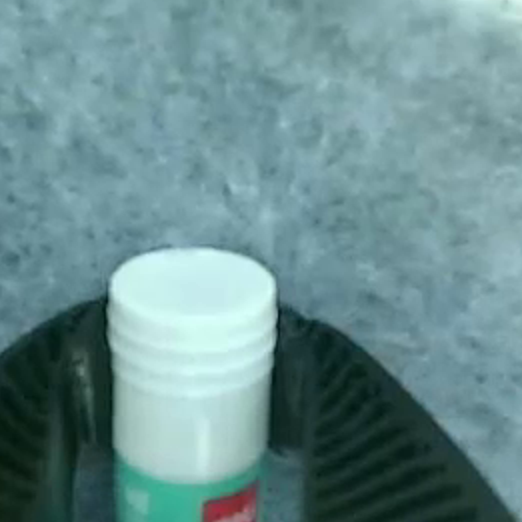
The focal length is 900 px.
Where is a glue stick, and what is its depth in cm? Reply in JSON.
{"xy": [189, 311], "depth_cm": 10.3}
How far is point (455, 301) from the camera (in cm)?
11.8
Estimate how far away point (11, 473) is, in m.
0.092
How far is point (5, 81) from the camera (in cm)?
10.9
